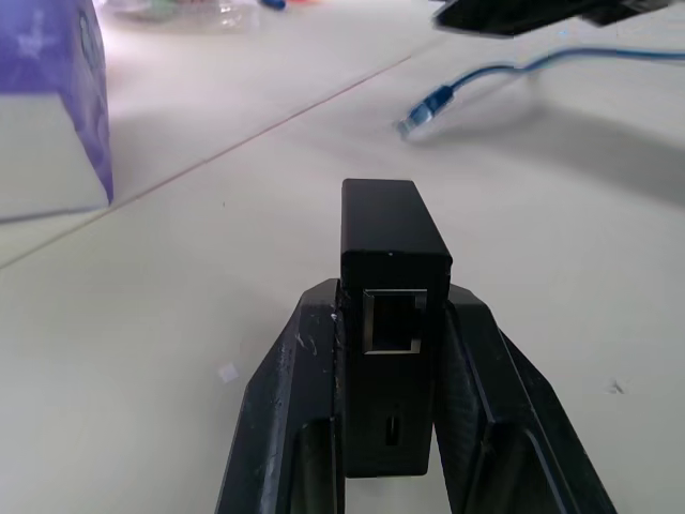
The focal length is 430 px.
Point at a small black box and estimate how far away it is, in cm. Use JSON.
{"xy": [392, 321], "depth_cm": 7.8}
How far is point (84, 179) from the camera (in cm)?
17.0
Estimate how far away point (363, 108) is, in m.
0.255
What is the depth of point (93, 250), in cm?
15.9
